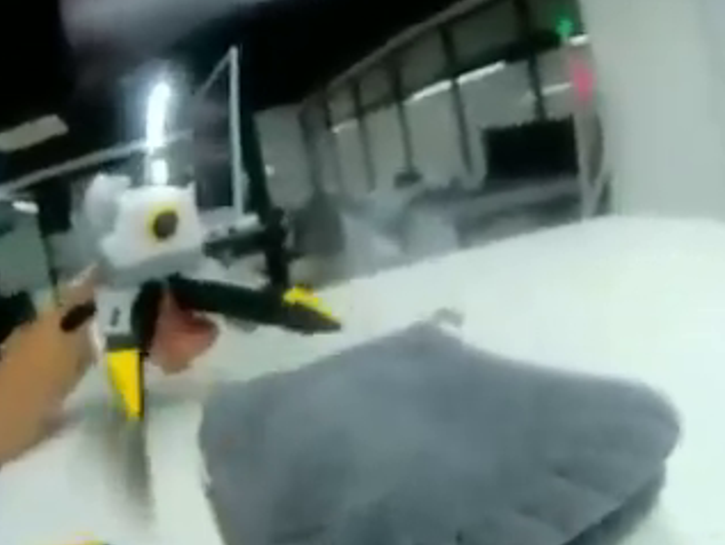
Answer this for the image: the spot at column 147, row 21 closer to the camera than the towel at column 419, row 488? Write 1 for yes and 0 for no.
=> 0
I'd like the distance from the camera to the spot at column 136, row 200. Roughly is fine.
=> around 33 cm
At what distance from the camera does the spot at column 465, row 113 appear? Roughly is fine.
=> around 422 cm
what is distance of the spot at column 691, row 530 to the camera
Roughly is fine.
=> around 15 cm
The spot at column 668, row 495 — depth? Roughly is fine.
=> around 17 cm
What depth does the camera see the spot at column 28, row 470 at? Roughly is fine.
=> around 31 cm
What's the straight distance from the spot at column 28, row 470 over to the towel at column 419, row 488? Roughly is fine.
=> around 36 cm
